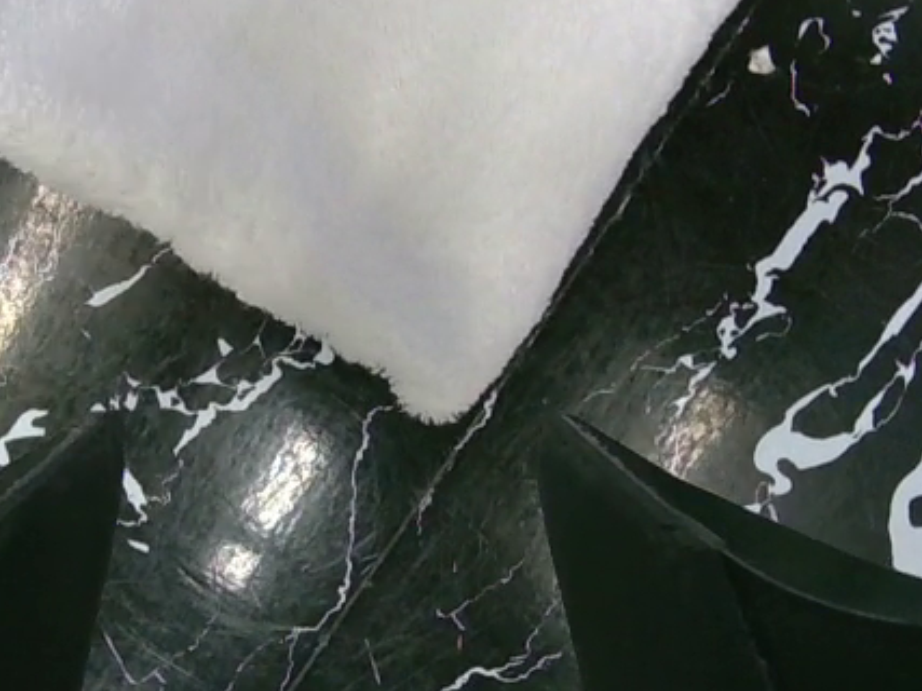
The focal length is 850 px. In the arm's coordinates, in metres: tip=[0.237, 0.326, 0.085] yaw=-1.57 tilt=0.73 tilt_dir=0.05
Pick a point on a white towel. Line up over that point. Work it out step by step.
White towel: pixel (398, 57)
Going straight down, the gripper lands at: (343, 358)
Offset right in the image ≈ 0.013 m
Offset up in the image ≈ 0.070 m
Image right, in the arm's axes = (cos(yaw), sin(yaw)) = (cos(-1.57), sin(-1.57)) = (0.001, -1.000)
Image up, in the arm's axes = (-sin(yaw), cos(yaw)) = (1.000, 0.001)
Move = offset right × image right + offset up × image up = 0.013 × (0.001, -1.000) + 0.070 × (1.000, 0.001) = (0.070, -0.013) m
New position = tip + move = (0.237, 0.326) + (0.070, -0.013) = (0.307, 0.313) m
Length of the move = √(0.070² + (-0.013)²) = 0.071 m
Already lined up (within 0.02 m)? 0.071 ≥ 0.02, so no
